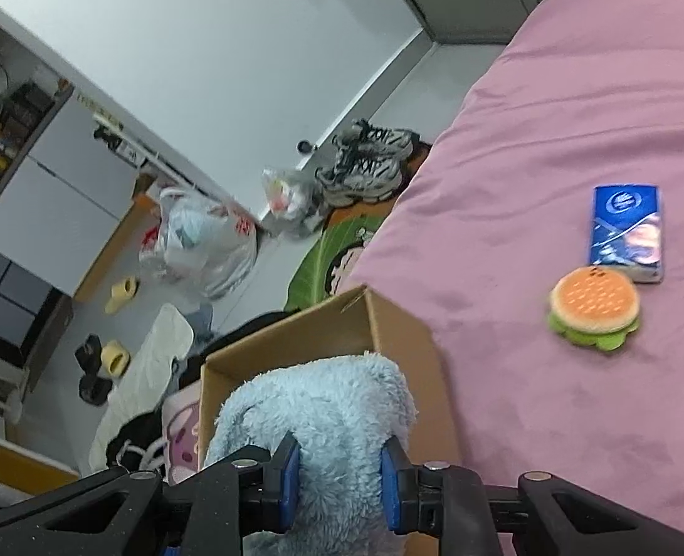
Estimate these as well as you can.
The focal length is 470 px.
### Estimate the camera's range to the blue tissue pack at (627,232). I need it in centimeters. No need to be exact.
27 centimeters.

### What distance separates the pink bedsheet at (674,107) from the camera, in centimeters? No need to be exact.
30 centimeters.

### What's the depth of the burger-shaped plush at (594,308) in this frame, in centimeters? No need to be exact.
25 centimeters.

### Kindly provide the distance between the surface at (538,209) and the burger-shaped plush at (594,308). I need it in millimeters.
117 millimeters.

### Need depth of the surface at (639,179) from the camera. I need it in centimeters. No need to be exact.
30 centimeters.

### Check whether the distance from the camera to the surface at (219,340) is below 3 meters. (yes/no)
Yes.

